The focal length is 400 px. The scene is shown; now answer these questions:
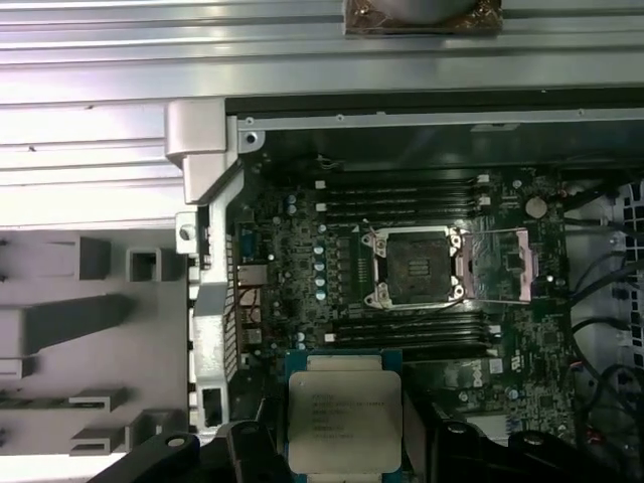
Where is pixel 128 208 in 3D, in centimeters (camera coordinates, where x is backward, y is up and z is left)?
(-38.4, 3.7, 18.6)

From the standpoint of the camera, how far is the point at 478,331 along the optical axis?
1.195ft

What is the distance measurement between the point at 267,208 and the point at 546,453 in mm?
303

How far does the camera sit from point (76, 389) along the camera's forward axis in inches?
14.55

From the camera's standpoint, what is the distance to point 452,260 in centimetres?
36.6

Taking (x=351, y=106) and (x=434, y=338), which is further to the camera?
(x=434, y=338)

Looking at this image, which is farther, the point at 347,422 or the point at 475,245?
the point at 475,245

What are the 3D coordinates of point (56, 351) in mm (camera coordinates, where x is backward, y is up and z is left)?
(-371, -98, 248)

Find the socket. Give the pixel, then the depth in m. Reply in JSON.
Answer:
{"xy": [415, 267], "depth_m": 0.367}

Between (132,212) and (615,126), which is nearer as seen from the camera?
(615,126)

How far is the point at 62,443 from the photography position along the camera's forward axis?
1.204ft

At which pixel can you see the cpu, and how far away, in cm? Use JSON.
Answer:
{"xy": [345, 418], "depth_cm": 15.0}

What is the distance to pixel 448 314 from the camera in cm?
36.7

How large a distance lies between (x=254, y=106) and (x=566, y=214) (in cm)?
33.2

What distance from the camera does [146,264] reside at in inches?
14.18

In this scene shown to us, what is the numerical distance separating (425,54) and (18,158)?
415 millimetres

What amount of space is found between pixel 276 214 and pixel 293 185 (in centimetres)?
3.1

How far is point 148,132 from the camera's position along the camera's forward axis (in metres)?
0.387

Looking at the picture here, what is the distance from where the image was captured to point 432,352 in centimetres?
36.5
